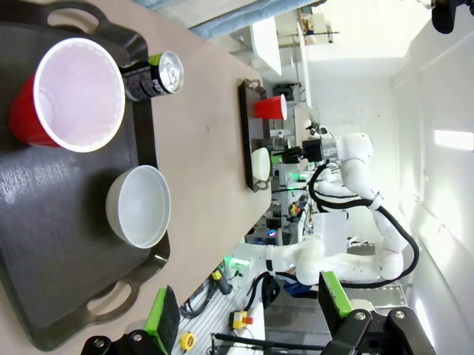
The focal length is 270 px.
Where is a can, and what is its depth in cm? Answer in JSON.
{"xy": [157, 77], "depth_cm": 32.8}
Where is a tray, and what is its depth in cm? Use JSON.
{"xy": [63, 258], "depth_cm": 28.3}
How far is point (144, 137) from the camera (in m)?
0.406
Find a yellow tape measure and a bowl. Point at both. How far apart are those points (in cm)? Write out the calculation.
Yellow tape measure: at (188, 339), depth ≈ 77.0 cm
Bowl: at (138, 199), depth ≈ 38.4 cm
Gap across the image ≈ 48.9 cm
Depth gap = 77.0 − 38.4 = 38.6 cm
Distance = √(gap across the image² + depth gap²) = √(48.9² + 38.6²) = 62.3 cm
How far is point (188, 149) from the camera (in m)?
0.573
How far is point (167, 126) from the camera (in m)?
0.504
